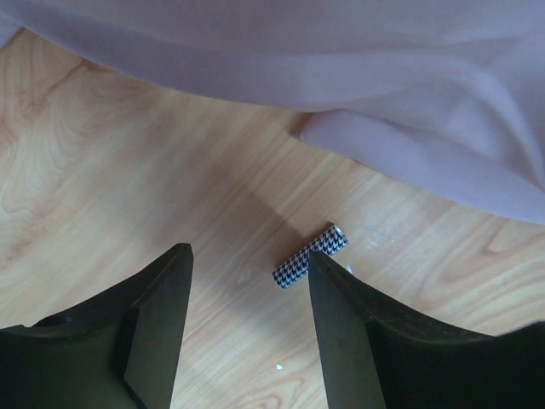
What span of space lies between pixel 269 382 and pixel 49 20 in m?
0.185

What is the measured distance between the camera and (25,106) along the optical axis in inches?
5.77

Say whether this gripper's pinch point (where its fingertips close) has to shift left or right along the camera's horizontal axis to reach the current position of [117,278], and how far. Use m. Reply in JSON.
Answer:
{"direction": "left", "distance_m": 0.065}

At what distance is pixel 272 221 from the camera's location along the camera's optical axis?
16.0cm

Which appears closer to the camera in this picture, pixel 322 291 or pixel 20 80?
pixel 322 291

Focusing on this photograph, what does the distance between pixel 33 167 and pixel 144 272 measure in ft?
0.296

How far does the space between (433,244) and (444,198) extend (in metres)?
0.021

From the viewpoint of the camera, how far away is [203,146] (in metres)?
0.150

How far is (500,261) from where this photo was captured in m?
0.161

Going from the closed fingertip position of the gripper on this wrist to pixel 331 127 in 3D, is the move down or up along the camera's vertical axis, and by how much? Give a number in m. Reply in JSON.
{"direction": "up", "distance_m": 0.047}

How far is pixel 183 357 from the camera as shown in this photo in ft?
0.616

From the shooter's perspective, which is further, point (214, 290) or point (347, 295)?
point (214, 290)

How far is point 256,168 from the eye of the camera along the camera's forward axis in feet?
0.498

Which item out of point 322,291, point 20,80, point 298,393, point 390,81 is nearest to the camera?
point 390,81

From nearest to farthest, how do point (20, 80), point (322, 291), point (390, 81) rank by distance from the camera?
point (390, 81) < point (322, 291) < point (20, 80)

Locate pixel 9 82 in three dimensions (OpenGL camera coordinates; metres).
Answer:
(-0.108, 0.050, -0.143)

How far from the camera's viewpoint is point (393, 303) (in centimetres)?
9.1

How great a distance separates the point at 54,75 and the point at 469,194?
6.64 inches

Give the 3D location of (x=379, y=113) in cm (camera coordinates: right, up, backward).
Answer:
(3.1, 2.6, -10.9)

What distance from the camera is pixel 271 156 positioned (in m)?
0.150

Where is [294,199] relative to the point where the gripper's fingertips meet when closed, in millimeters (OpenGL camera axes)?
(19, 22, -7)

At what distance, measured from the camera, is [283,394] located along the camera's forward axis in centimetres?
19.3

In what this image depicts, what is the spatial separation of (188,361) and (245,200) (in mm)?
95

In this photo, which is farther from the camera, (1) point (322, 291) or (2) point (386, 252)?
(2) point (386, 252)

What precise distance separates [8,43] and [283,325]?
0.169 meters

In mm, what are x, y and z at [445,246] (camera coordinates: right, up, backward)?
(73, -18, -160)

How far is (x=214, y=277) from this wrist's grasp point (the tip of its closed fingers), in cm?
3.1
